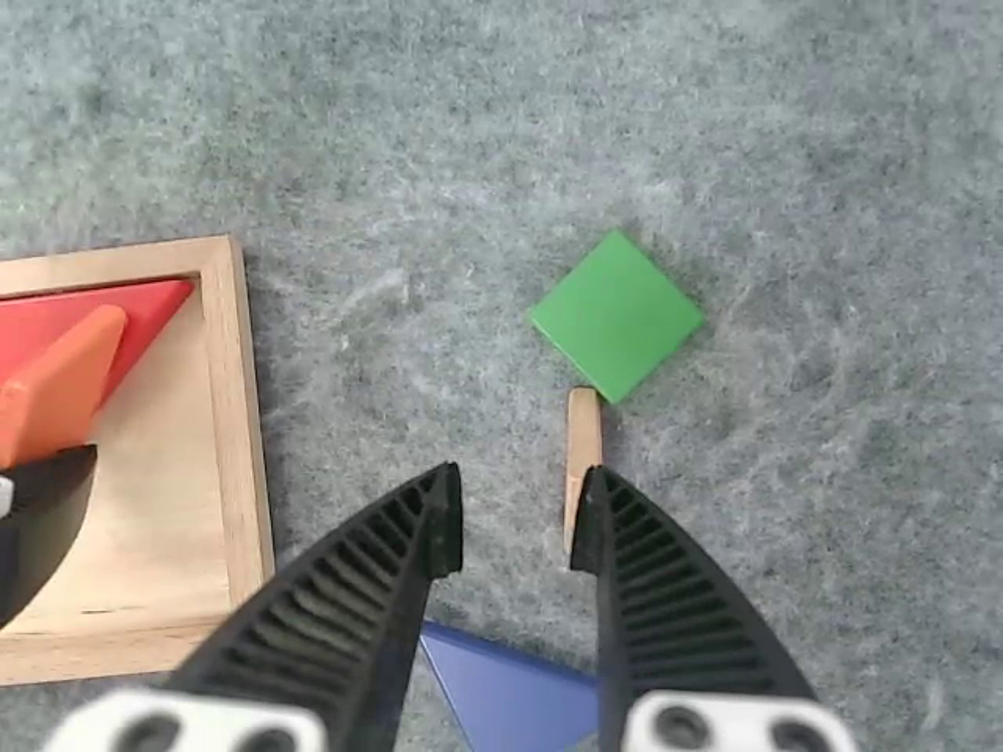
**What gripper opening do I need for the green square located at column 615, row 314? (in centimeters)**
About 3.6 cm

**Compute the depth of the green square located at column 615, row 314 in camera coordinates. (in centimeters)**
About 19.8 cm

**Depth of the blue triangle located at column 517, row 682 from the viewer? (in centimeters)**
About 19.5 cm

